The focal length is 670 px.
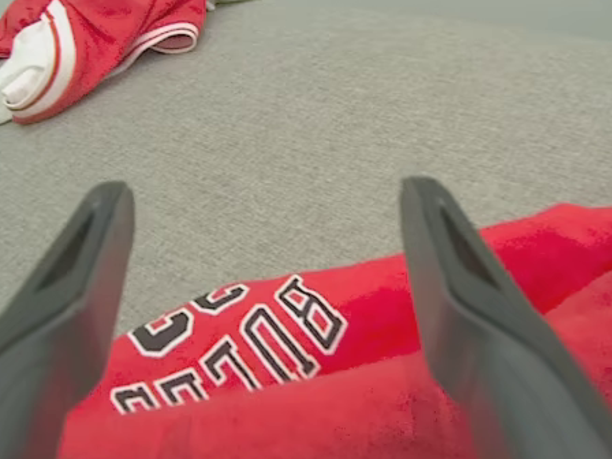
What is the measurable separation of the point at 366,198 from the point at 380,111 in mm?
71

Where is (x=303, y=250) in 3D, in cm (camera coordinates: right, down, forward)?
(-0.1, 0.8, 26.4)

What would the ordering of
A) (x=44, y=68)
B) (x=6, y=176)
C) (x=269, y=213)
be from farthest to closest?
(x=44, y=68) → (x=6, y=176) → (x=269, y=213)

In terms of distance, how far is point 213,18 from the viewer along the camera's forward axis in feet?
1.581

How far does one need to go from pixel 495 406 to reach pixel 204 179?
0.245 m

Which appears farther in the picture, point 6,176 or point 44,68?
point 44,68

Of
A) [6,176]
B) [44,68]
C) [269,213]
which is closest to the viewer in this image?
[269,213]

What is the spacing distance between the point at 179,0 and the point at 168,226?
22.7 centimetres

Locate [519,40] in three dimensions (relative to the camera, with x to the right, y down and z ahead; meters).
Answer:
(0.126, -0.112, 0.401)

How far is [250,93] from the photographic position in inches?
14.48

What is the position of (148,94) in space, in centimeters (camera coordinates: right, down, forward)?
(-9.3, -7.9, 38.8)

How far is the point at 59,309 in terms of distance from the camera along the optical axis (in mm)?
81

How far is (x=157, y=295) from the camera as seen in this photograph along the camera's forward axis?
0.259 metres

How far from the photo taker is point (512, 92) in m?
0.338

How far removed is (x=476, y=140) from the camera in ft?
1.003

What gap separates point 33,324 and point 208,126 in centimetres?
27.6

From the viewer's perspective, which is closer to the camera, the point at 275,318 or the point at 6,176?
the point at 275,318

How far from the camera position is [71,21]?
40.3cm

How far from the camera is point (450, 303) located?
87 millimetres

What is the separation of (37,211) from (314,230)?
137 millimetres

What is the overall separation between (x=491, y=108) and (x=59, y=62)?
0.240 metres

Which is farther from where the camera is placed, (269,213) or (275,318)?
(269,213)

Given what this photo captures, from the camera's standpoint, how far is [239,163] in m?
0.316
